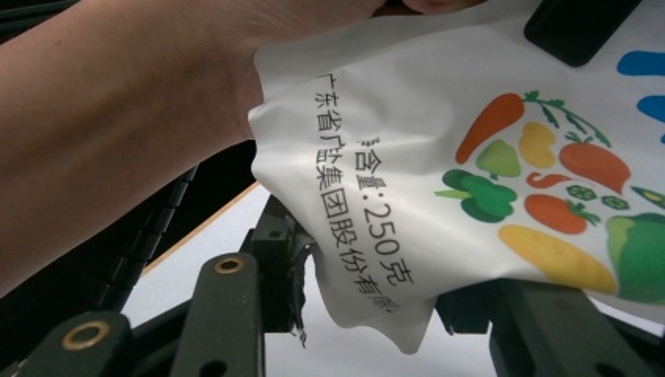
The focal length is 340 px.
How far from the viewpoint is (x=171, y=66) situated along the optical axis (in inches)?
4.29

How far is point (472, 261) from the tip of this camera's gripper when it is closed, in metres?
0.050

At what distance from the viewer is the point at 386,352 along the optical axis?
0.682 feet

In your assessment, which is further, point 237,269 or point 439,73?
point 439,73

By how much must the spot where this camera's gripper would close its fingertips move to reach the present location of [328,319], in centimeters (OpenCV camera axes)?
(-1.1, 8.7, 12.9)

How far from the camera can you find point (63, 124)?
0.103 metres

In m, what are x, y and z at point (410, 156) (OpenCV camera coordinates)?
(0.017, -0.007, 0.076)

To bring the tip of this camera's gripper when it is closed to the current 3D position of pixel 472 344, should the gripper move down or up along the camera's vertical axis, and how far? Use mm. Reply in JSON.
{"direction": "down", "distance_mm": 84}

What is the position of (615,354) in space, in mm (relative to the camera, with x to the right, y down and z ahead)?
(42, 25, 51)

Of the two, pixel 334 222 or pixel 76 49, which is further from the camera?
pixel 76 49

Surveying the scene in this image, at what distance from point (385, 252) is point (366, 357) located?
16.5 centimetres

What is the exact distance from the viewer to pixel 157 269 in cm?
37.0

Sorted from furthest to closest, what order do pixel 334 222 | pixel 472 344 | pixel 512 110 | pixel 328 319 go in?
1. pixel 328 319
2. pixel 472 344
3. pixel 512 110
4. pixel 334 222

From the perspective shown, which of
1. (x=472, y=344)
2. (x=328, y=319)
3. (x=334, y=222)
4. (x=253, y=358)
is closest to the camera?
(x=253, y=358)

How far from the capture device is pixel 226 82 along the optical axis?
0.116 m

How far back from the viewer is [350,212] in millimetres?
73

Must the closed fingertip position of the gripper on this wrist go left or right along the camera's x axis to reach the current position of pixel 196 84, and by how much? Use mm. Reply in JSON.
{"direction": "left", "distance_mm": 54}

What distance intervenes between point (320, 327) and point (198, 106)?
0.179m

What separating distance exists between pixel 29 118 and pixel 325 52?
0.090 m

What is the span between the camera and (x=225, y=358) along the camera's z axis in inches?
1.96

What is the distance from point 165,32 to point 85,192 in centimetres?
6.0

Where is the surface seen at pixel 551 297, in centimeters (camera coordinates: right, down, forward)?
(4.0, 2.0, 6.2)

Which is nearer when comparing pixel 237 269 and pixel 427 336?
pixel 237 269

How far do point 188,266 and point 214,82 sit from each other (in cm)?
29.1

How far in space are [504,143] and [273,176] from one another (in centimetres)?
5.4

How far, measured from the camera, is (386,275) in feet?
0.242

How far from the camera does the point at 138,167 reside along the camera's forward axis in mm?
120
